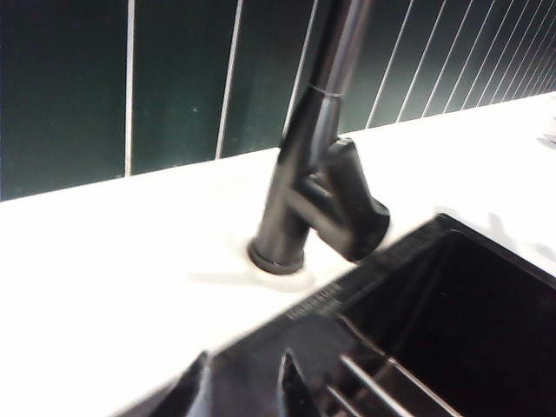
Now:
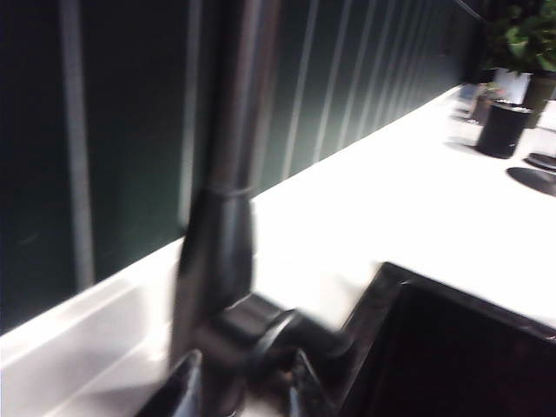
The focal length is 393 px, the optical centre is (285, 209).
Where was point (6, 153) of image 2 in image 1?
[197, 47]
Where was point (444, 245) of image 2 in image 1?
[501, 215]
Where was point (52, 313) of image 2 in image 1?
[195, 166]
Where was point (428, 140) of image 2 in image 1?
[520, 134]
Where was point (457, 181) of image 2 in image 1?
[536, 172]
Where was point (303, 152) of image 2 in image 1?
[387, 111]
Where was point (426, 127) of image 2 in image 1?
[521, 123]
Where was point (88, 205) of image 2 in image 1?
[230, 98]
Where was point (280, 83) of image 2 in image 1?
[378, 42]
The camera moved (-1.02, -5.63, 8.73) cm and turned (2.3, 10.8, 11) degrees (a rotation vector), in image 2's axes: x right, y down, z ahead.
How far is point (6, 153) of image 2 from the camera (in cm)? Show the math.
Same point in image 1: (197, 47)
Lens distortion: small
With the camera's turn undone = (197, 47) rotated by (-2.3, -10.8, -11) degrees = (87, 83)
Shift in x = 87 − 6 = 81 px
Pixels from centre = 87 − 285 = -198 px
Depth = (focal length × move right − pixels from centre × move ahead) ÷ shift = (393 × (-1.02) − (-198) × 8.73) ÷ 81 = (-400.86 − (-1728.54)) ÷ 81 = 1327.68 ÷ 81 = 16.4 cm
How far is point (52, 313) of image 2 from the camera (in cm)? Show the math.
Same point in image 1: (195, 166)
Lens distortion: small
With the camera's turn undone = (195, 166) rotated by (-2.3, -10.8, -11) degrees = (108, 206)
Shift in y = 206 − 313 = -107 px
Pixels from centre = 206 − 209 = -3 px
Depth = (focal length × move down − pixels from centre × move ahead) ÷ shift = (393 × (-5.63) − (-3) × 8.73) ÷ (-107) = (-2212.59 − (-26.19)) ÷ (-107) = -2186.4 ÷ (-107) = 20.4 cm
